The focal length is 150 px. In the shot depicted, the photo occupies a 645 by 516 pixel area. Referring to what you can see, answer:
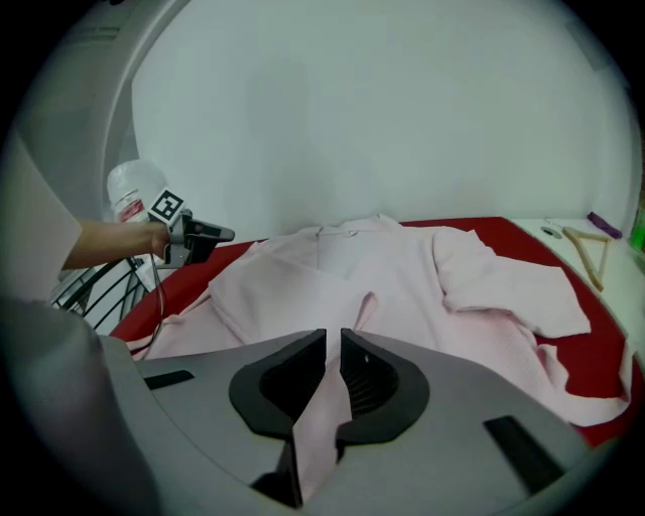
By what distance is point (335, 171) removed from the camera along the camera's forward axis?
0.35 m

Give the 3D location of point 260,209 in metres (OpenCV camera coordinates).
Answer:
(-0.219, -0.154, 0.458)

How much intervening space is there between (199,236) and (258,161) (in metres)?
0.27

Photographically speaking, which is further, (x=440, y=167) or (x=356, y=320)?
(x=440, y=167)

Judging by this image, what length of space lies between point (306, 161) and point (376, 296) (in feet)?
1.19

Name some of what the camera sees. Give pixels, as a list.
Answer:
- fabric [324,424]

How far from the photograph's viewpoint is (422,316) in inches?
5.42

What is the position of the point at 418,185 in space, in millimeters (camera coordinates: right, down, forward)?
(222, -173, 323)

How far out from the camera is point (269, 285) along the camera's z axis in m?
0.24

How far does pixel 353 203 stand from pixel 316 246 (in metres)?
0.16

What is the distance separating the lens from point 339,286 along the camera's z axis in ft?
0.67

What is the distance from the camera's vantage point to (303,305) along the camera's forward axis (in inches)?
7.36

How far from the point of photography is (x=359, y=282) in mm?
208

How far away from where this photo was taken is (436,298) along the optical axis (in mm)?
147

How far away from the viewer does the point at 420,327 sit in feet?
0.43

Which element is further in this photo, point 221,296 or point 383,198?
point 383,198

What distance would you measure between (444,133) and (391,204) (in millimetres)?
221

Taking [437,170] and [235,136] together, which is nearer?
[437,170]
